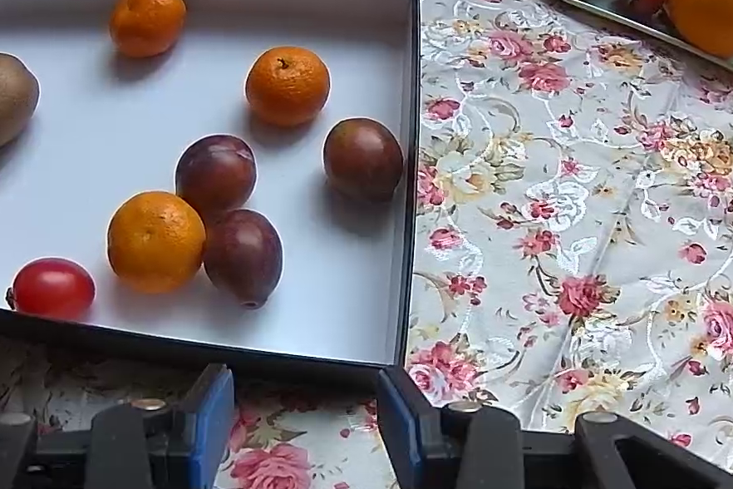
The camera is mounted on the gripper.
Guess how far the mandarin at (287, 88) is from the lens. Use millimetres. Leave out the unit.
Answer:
285
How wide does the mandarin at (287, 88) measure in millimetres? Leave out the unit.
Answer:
40
